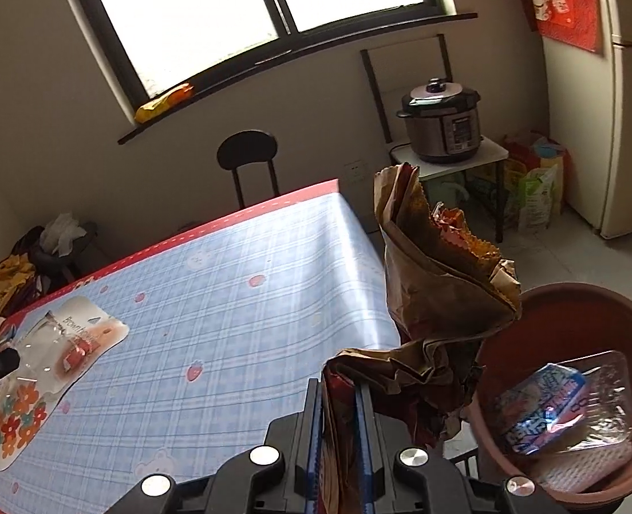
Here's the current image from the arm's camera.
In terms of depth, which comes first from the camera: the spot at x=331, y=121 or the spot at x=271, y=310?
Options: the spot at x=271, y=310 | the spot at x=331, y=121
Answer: the spot at x=271, y=310
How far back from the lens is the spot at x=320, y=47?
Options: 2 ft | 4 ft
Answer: 4 ft
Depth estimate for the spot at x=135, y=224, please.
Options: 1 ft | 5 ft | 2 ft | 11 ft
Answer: 5 ft
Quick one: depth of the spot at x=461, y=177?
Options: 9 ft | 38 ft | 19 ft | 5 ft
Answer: 5 ft
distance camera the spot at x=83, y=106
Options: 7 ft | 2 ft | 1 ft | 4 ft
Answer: 4 ft
